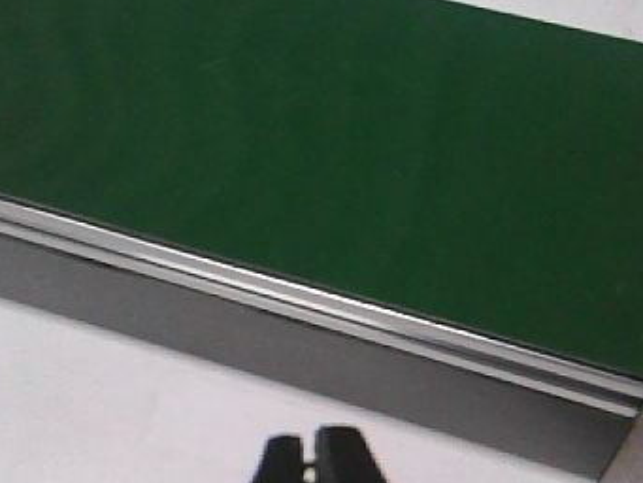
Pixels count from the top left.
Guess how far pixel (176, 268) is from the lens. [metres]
roughly 0.304 m
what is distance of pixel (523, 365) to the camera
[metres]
roughly 0.283 m
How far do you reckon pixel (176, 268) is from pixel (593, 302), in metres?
roughly 0.133 m
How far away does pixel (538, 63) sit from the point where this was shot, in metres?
roughly 0.352 m
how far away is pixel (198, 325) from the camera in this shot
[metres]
roughly 0.346 m
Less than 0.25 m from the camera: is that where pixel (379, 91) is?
no
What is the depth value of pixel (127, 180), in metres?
roughly 0.315 m
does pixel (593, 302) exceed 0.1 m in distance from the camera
yes
